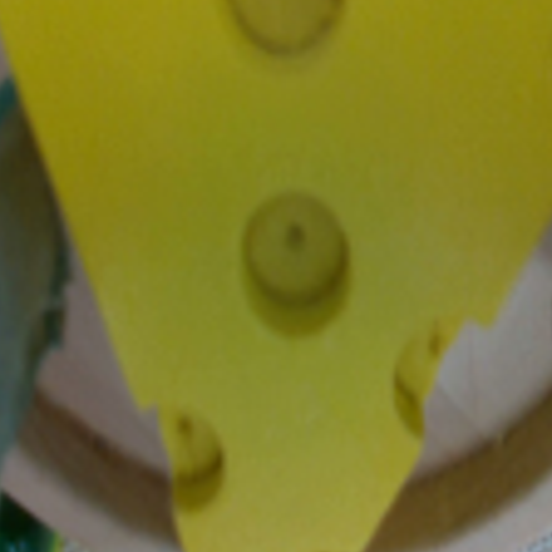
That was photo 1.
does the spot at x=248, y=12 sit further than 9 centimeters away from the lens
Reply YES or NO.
NO
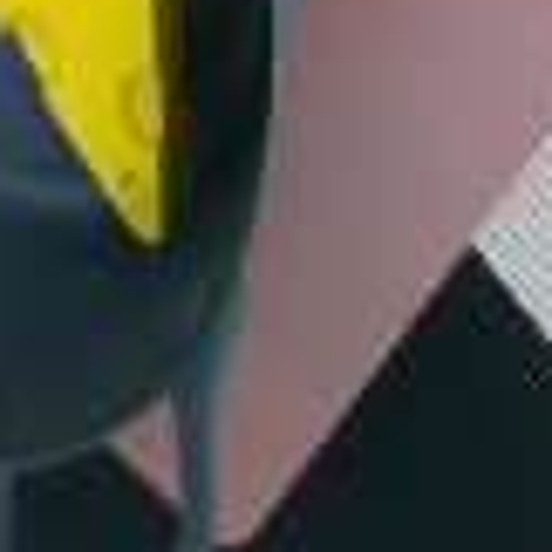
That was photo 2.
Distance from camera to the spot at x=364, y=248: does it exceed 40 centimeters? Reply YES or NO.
NO
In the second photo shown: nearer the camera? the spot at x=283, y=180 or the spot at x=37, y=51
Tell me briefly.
The spot at x=37, y=51.
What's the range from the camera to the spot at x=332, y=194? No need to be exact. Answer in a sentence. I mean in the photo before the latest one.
The spot at x=332, y=194 sits about 5 centimeters away.
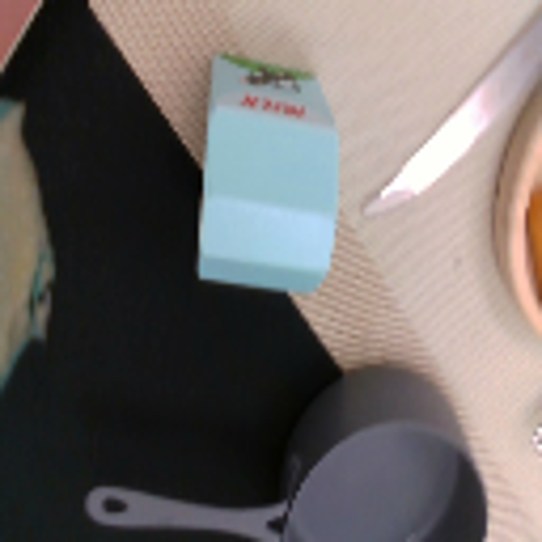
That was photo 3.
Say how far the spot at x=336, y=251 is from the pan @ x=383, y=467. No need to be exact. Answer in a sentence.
My estimate is 11 centimeters.
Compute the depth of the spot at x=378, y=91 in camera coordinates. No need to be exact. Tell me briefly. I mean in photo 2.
17 centimeters or so.
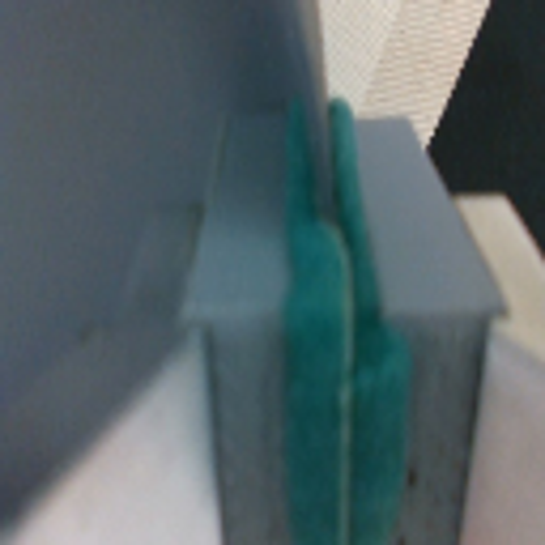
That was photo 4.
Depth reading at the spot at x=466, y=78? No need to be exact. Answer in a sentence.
It's 24 centimeters away.
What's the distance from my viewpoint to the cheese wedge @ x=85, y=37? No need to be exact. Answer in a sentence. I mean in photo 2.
The cheese wedge @ x=85, y=37 sits about 15 centimeters away.
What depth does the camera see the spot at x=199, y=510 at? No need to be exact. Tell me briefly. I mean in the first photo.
Estimated at 7 centimeters.
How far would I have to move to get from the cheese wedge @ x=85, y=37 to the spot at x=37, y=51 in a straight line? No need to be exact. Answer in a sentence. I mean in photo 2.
I'd say 1 centimeter.
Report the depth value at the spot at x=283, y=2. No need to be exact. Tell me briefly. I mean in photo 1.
Looks like 5 centimeters.
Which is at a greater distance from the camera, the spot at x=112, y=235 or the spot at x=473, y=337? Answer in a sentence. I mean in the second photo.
The farther one is the spot at x=473, y=337.
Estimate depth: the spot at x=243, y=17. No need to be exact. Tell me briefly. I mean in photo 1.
Depth: 5 centimeters.
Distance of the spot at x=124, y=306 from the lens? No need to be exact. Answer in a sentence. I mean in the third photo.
The depth is 27 centimeters.
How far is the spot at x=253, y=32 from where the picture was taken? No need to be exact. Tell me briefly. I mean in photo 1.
Approximately 5 centimeters.
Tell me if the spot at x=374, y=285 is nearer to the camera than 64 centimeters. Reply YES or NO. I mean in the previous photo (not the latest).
YES
